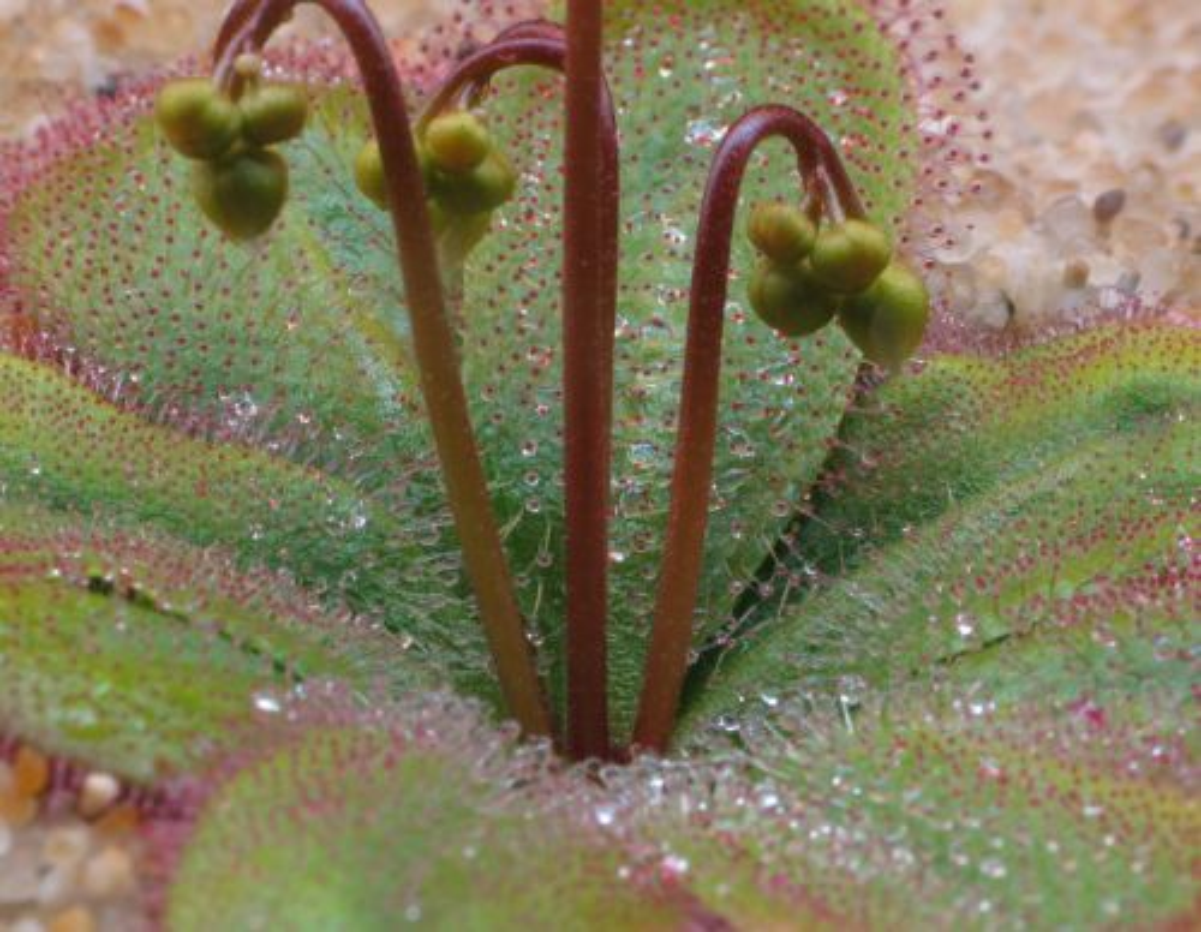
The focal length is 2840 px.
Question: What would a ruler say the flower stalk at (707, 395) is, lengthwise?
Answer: It's about 2.4 cm long.

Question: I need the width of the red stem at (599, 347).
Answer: It measures about 0.2 cm.

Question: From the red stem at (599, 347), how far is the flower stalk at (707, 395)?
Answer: Roughly 0.4 cm in a straight line.

